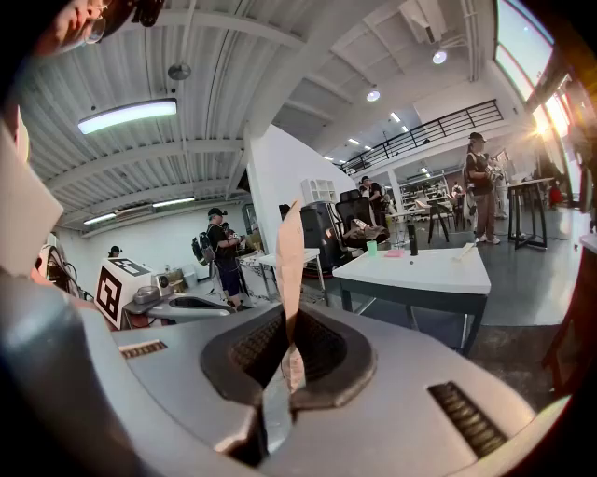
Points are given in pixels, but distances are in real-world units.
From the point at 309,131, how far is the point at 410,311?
738.5cm

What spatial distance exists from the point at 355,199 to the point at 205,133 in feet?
8.65

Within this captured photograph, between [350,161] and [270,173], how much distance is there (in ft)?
20.29

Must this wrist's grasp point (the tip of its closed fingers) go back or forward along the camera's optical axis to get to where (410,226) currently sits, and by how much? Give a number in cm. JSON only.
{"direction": "forward", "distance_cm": 54.2}

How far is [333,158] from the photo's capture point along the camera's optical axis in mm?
6981

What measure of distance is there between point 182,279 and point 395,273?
5.51 m

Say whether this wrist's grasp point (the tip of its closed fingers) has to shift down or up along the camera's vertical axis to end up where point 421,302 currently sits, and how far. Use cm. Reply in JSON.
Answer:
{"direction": "down", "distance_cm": 21.3}

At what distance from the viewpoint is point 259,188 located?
1.91 meters

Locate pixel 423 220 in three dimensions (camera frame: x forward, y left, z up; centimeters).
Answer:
(424.3, -468.3, 57.0)

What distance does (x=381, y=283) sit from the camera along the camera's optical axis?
22.17 inches

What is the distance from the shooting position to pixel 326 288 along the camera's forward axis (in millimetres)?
1641

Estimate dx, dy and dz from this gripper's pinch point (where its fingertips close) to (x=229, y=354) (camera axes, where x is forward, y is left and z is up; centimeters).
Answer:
(-4.8, 2.9, -1.1)

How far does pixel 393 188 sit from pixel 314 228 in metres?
5.36

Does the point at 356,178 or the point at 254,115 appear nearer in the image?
the point at 254,115

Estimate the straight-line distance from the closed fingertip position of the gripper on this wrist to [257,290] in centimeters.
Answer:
219.4

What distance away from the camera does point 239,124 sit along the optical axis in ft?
5.94

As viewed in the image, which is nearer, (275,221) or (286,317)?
(286,317)

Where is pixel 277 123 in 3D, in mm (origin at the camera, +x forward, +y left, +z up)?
(4843, 825, 4587)

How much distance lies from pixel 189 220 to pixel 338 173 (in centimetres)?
523.0

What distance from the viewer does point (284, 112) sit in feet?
14.19

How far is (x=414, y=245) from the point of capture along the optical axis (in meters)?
0.65

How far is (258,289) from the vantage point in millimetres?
2066

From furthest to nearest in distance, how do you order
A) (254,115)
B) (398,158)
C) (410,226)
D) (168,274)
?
(398,158), (168,274), (254,115), (410,226)

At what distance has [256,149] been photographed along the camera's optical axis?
1.90m

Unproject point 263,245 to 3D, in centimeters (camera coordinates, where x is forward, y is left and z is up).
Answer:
(241.5, 59.7, -17.4)

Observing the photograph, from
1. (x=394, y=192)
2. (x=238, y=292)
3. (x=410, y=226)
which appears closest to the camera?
(x=410, y=226)

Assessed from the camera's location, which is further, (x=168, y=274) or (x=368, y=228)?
(x=168, y=274)
